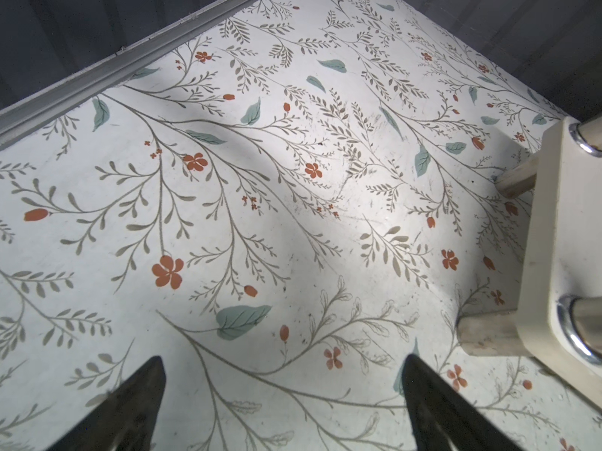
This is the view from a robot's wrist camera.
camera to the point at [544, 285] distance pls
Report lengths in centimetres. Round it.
14 cm
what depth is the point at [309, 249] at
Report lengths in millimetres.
178 mm
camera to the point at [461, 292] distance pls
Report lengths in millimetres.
202 mm
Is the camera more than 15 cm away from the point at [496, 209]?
yes
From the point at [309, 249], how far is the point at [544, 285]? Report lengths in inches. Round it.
5 in
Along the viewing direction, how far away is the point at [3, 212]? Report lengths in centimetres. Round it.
13 cm
